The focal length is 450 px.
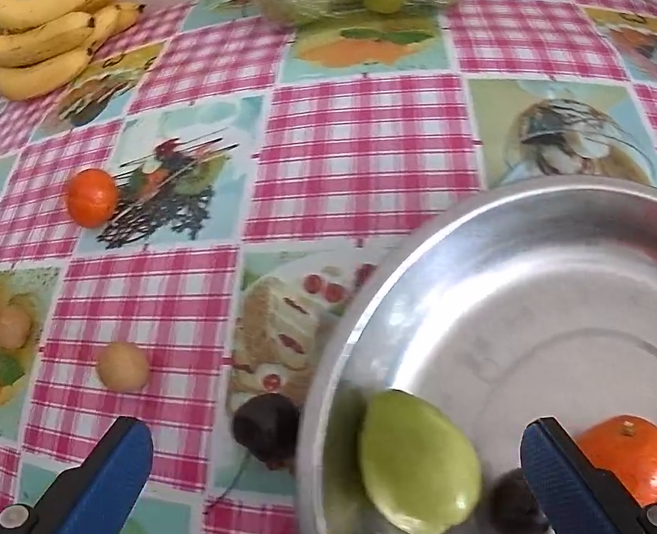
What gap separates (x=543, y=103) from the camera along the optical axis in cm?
24.3

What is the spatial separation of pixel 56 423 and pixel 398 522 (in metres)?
0.19

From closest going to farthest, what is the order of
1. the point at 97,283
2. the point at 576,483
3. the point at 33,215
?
the point at 576,483, the point at 97,283, the point at 33,215

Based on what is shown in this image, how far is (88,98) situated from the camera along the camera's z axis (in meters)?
0.35

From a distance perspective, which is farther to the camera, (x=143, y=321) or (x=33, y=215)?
(x=33, y=215)

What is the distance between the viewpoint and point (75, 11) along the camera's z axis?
1.167ft

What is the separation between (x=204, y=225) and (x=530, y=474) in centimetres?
20.5

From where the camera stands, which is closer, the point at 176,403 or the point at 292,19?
the point at 176,403

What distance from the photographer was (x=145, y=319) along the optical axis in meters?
0.22

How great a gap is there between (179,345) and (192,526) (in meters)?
0.09

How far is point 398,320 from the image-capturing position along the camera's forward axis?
0.574ft

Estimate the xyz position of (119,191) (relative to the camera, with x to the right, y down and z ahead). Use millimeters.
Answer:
(-132, -49, 260)

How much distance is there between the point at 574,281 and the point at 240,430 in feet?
0.53

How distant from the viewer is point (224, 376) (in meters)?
0.20

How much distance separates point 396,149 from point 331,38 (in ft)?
0.43

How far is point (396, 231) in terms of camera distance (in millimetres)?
218

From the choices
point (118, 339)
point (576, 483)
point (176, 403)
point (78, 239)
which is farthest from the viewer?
point (78, 239)

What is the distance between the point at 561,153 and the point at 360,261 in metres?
0.13

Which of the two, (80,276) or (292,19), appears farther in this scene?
(292,19)

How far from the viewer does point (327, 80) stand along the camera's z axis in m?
0.28

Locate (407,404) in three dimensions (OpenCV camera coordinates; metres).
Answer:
(0.028, 0.048, 0.150)

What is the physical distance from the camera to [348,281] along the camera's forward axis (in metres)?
0.21

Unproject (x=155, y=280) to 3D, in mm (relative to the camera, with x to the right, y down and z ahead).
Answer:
(-94, 7, 233)
